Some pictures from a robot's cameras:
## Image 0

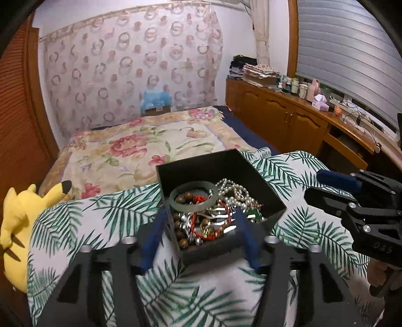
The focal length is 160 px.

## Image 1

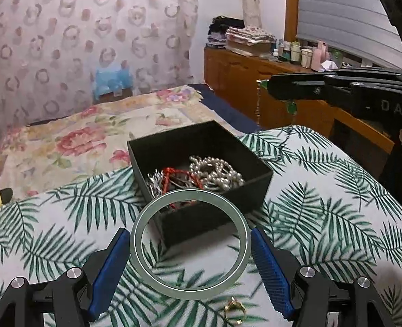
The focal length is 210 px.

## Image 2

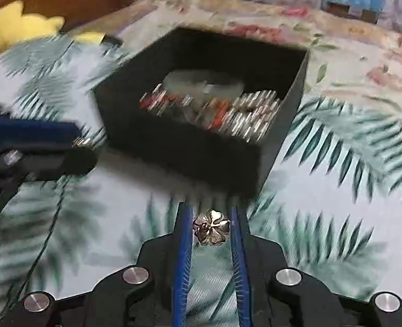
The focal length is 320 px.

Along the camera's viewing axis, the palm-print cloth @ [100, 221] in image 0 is 0.20 metres out.
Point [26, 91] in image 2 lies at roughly 0.33 metres from the camera.
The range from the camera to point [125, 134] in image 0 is 1.04 metres.
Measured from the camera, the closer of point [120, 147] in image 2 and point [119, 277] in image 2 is point [119, 277] in image 2.
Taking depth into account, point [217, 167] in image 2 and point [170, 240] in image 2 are 0.11 metres apart.
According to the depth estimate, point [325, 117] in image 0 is 0.82 metres from the camera.
